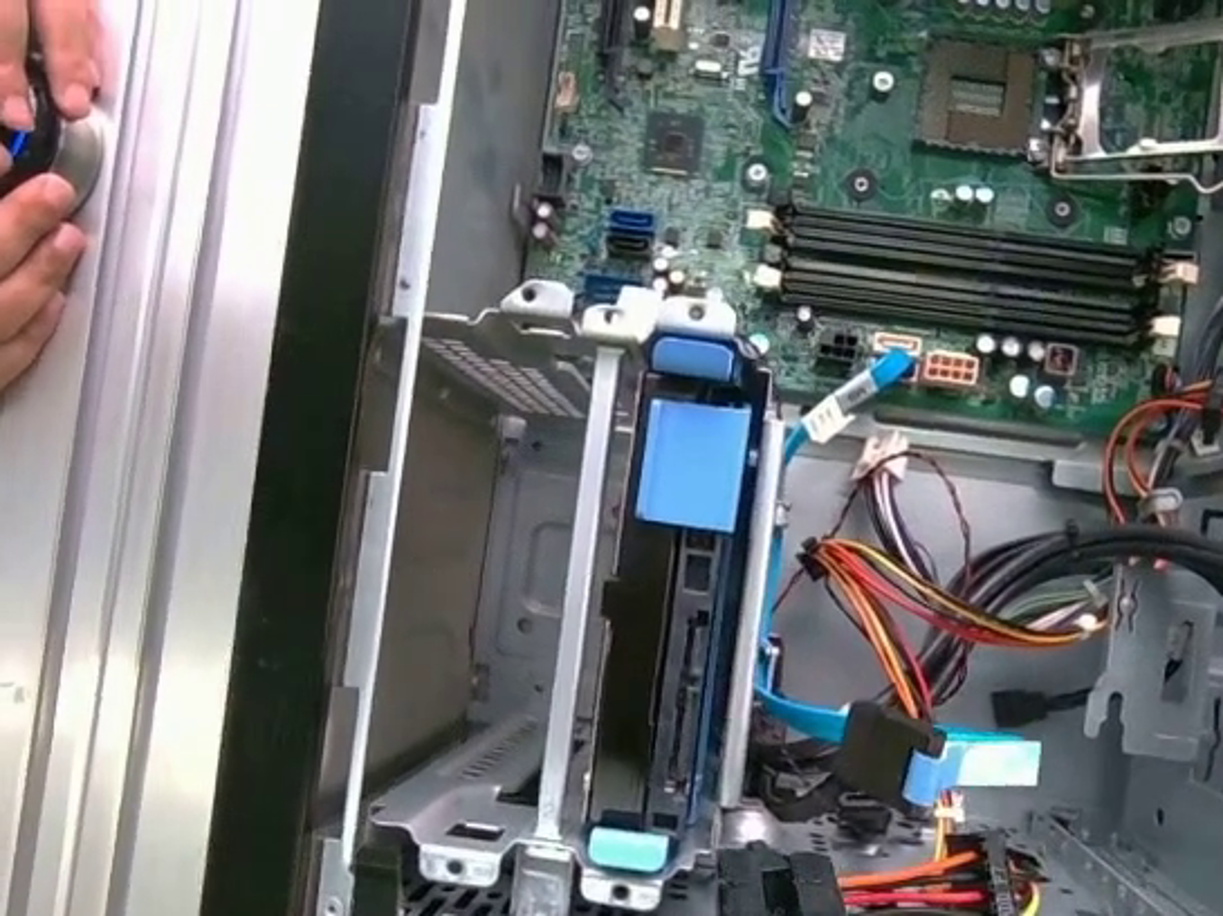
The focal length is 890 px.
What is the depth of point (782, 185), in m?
0.33
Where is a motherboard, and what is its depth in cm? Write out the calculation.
Position in the image: (824, 167)
Opposite edges: (539, 179), (1197, 221)
Apparent size = sqrt((1197 - 539)**2 + (221 - 179)**2) = 659 px
Actual size ~ 24.4 cm
Distance = focal length * actual size / apparent size = 890 * 24.4 / 659 = 33.0 cm
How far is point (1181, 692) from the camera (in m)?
0.28
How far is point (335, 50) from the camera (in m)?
0.17
